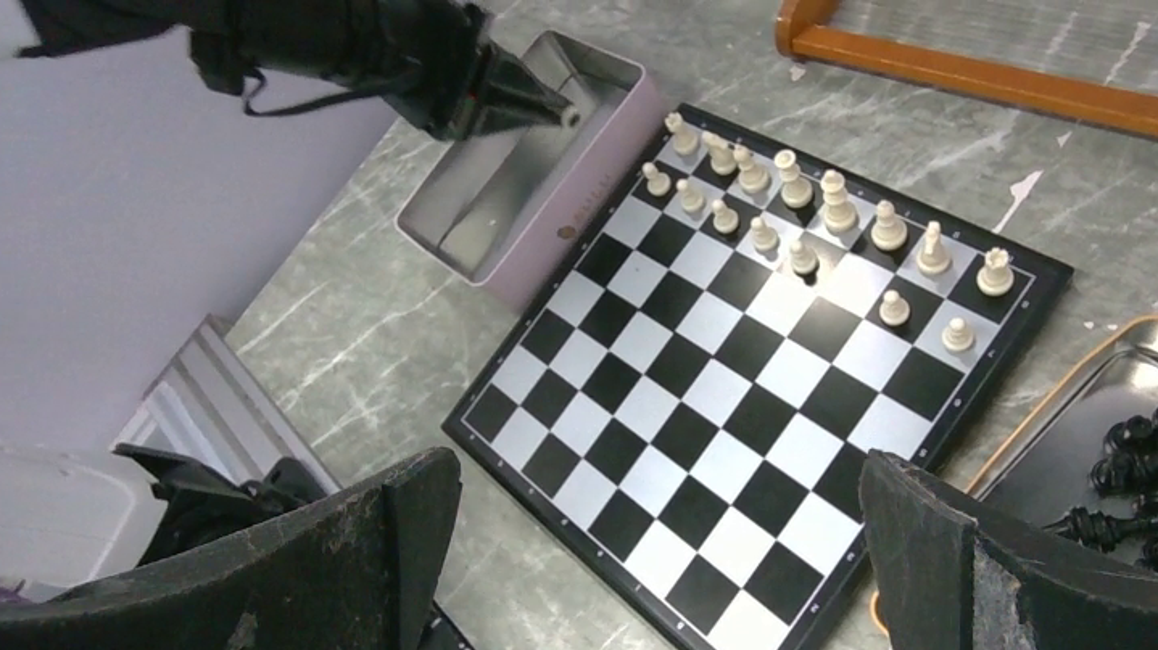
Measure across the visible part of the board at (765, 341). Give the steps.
Physical size: about 28.2 cm
Endpoints: (602, 578), (875, 184)
Size in pixels = sqrt((875 - 602)^2 + (578 - 184)^2) = 479 px
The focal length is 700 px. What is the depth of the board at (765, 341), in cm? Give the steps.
Depth = focal length * physical size / size in pixels = 700 * 28.2 / 479 = 41.2 cm
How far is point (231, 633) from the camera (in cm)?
7.5
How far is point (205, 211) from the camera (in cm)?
58.4
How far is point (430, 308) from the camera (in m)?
0.538
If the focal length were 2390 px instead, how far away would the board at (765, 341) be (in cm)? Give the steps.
Depth = focal length * physical size / size in pixels = 2390 * 28.2 / 479 = 140.7 cm
